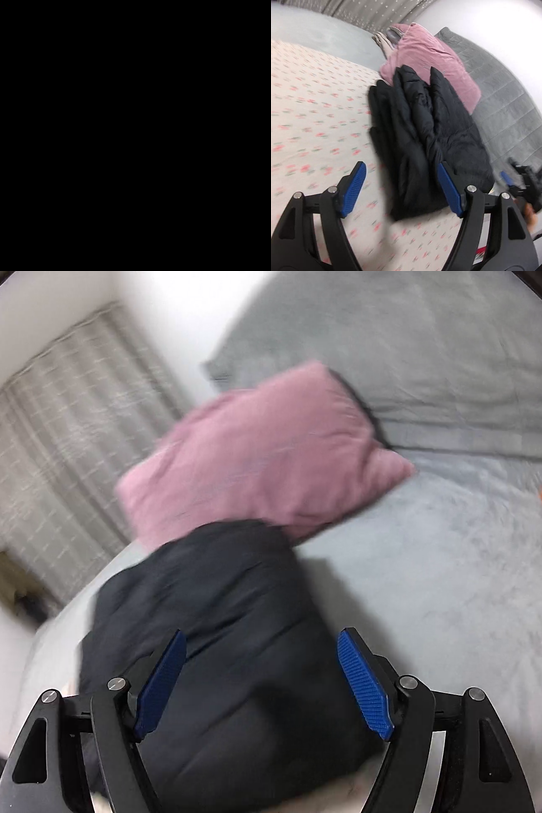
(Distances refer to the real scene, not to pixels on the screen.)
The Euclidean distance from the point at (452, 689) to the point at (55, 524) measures 9.4ft.
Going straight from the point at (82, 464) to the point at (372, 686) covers 8.8ft.
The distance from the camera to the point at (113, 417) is 6.2ft.
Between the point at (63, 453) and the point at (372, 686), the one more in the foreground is the point at (372, 686).
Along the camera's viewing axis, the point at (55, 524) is 6.1ft out.
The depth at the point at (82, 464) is 6.1ft.
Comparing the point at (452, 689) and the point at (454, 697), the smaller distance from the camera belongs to the point at (454, 697).
